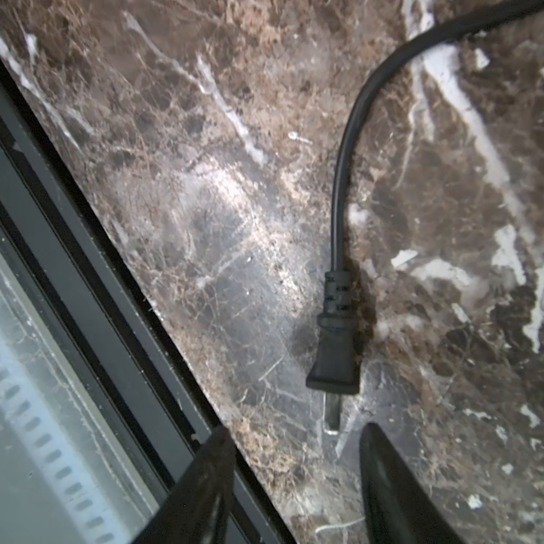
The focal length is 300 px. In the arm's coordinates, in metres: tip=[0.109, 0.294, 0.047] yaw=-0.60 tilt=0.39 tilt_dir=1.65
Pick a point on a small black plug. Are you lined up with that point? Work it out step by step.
Small black plug: pixel (334, 375)
Where the gripper would land: (312, 400)
Offset right in the picture ≈ 0.008 m
Offset up in the picture ≈ 0.011 m
Picture right, in the arm's axes = (cos(yaw), sin(yaw)) = (cos(-0.60), sin(-0.60)) = (0.825, -0.565)
Picture up, in the arm's axes = (-sin(yaw), cos(yaw)) = (0.565, 0.825)
Move = offset right · picture right + offset up · picture up = 0.008 · (0.825, -0.565) + 0.011 · (0.565, 0.825) = (0.013, 0.005) m
New position = tip + move = (0.109, 0.294) + (0.013, 0.005) = (0.122, 0.299) m
Distance to move = √(0.013² + 0.005²) = 0.014 m
Lined up (within 0.02 m)? 0.014 < 0.02, so yes
